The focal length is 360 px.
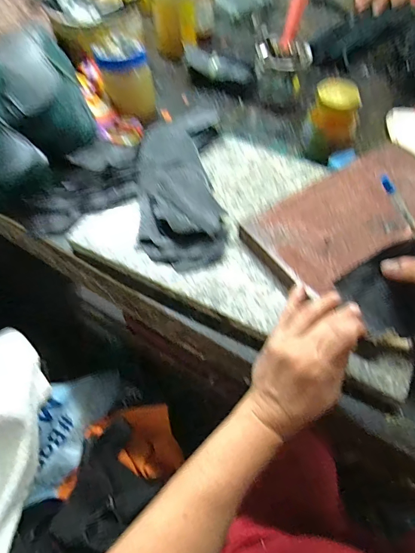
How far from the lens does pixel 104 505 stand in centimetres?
40.3

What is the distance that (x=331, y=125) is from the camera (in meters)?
0.502

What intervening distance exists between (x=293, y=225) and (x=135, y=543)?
1.129ft

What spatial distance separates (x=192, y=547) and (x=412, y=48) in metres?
0.875

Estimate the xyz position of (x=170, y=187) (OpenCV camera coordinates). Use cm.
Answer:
(-4.7, -11.2, 45.9)

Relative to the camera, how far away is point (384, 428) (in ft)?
1.088

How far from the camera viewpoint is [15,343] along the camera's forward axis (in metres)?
0.503

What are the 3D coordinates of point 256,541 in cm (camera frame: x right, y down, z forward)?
(5.6, 30.5, 40.1)

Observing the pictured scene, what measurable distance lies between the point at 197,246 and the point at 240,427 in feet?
0.665

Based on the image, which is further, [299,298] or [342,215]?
[342,215]

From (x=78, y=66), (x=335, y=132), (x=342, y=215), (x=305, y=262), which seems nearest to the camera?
(x=305, y=262)

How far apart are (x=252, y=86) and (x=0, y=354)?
0.574m

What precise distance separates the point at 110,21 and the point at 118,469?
0.672 m

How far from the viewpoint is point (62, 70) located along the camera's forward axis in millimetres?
555

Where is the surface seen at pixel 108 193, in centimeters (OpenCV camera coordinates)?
(-12.8, -10.6, 47.0)

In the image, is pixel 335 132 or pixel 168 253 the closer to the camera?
pixel 168 253

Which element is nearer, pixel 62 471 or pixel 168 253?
pixel 168 253

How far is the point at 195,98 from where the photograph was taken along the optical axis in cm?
63.4

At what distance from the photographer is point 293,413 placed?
12.45 inches

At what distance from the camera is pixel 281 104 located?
60.4cm

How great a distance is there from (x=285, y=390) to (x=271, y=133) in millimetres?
424

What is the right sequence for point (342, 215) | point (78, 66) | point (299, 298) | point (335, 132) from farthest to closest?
point (78, 66)
point (335, 132)
point (342, 215)
point (299, 298)

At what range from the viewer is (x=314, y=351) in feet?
0.996
